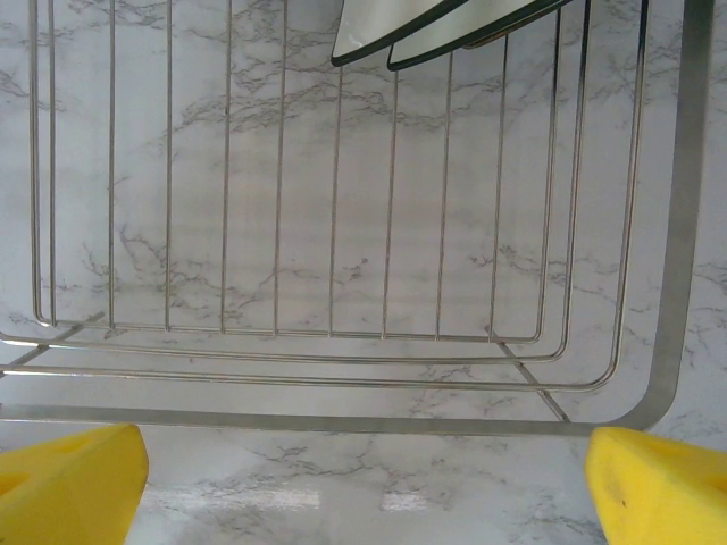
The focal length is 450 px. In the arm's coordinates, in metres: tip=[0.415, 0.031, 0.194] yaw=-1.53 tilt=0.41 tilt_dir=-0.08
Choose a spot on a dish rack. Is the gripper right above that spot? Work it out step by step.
Dish rack: at (690, 141)
Spot straight below the gripper: (352, 329)
Error right in the picture ~ 0.125 m
Error up in the picture ~ 0.085 m
Picture right, in the arm's axes = (cos(yaw), sin(yaw)) = (cos(-1.53), sin(-1.53)) = (0.041, -0.999)
Picture up, in the arm's axes = (-sin(yaw), cos(yaw)) = (0.999, 0.041)
Move = error right * picture right + error up * picture up = 0.125 * (0.041, -0.999) + 0.085 * (0.999, 0.041) = (0.090, -0.121) m
Goal = tip + move = (0.415, 0.031) + (0.090, -0.121) = (0.505, -0.090) m
Length of the move = sqrt(0.090**2 + (-0.121)**2) = 0.151 m
Lined up (within 0.02 m)? 0.151 >= 0.02, so no
